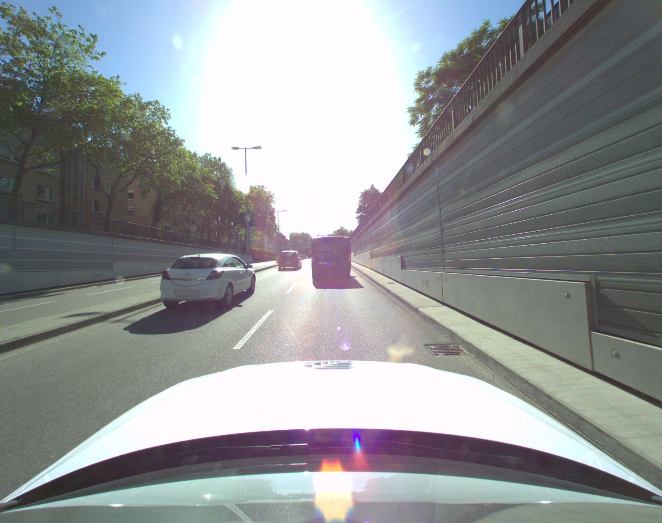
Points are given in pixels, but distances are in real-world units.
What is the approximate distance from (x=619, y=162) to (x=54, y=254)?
20.9 metres

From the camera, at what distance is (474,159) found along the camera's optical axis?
542 centimetres

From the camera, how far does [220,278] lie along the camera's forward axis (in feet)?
24.2

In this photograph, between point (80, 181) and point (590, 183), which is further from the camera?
point (80, 181)

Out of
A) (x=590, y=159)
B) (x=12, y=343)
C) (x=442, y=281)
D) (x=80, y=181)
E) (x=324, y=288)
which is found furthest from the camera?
(x=80, y=181)

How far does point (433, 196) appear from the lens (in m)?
7.51

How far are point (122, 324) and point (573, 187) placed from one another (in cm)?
801

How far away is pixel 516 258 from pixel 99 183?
149 ft

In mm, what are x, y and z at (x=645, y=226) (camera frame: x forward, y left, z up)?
(2607, -2690, 296)

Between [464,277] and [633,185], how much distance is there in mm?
3469

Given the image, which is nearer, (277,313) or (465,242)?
(465,242)

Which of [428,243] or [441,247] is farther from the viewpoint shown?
[428,243]

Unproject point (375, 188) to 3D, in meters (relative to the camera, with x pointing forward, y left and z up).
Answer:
(67.59, -10.11, 16.52)

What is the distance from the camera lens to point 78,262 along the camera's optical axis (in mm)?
16579

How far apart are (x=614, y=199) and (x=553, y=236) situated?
88 centimetres

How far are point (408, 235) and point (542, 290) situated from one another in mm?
6395

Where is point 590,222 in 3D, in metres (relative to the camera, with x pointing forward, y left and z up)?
(3.13, -2.68, 0.40)

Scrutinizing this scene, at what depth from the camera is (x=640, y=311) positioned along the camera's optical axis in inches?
107

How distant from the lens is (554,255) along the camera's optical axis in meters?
3.67

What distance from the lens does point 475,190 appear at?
5.41 m

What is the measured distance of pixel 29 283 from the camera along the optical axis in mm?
13751

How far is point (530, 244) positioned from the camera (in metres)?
4.10

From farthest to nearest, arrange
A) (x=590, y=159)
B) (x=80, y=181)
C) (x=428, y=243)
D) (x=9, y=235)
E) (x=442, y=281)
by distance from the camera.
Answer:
(x=80, y=181)
(x=9, y=235)
(x=428, y=243)
(x=442, y=281)
(x=590, y=159)
